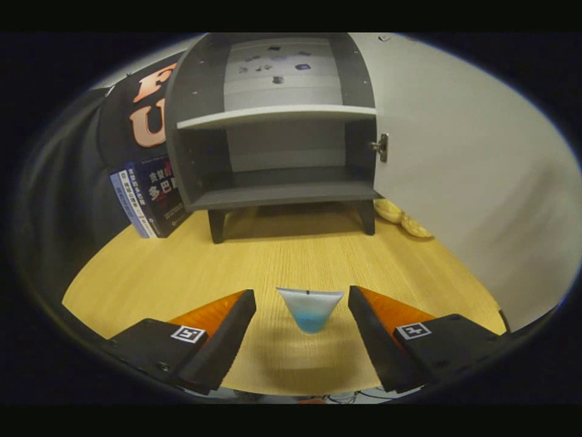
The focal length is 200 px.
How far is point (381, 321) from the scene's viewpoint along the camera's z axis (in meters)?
0.083

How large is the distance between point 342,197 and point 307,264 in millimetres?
126

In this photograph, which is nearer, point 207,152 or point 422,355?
point 422,355

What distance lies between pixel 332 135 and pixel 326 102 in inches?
4.71

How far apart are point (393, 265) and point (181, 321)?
10.60 inches

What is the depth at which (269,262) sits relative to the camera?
0.281m

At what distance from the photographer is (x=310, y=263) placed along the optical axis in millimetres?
275

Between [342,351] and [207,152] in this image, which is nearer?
[342,351]

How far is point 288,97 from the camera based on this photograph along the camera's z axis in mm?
430

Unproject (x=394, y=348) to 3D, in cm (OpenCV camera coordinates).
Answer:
(4.4, 6.4, 5.9)

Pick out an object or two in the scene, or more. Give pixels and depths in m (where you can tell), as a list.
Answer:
- small cup [310,308]
- grey cabinet [278,130]: 0.434 m
- light wood-grain table [272,255]: 0.297 m

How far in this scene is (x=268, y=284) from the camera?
24.2 cm

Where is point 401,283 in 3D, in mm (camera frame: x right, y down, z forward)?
(144, 98, 220)

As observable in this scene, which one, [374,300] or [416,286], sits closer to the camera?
[374,300]

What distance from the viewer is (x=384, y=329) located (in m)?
0.075

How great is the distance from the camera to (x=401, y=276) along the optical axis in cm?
23.2

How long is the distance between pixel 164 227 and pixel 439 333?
17.65 inches

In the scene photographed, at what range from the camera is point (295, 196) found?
0.970 feet
